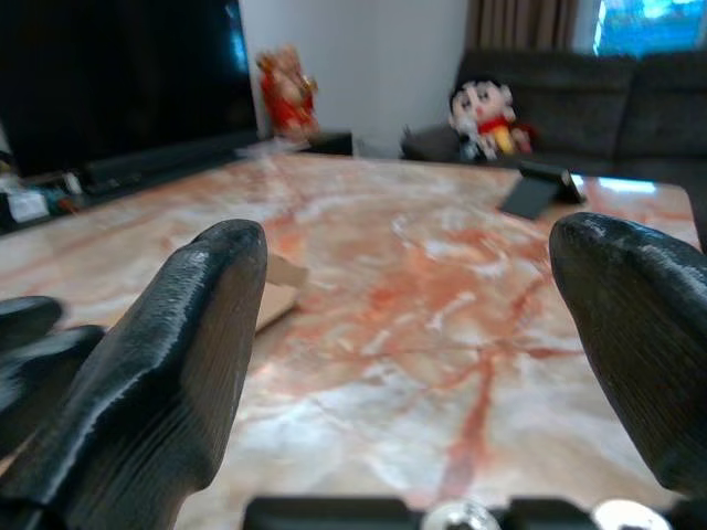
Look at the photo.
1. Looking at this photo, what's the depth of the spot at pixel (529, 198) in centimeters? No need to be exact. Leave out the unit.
65
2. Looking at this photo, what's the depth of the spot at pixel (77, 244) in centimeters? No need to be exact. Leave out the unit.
66
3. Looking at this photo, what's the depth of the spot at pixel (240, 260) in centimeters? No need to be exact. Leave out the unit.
8
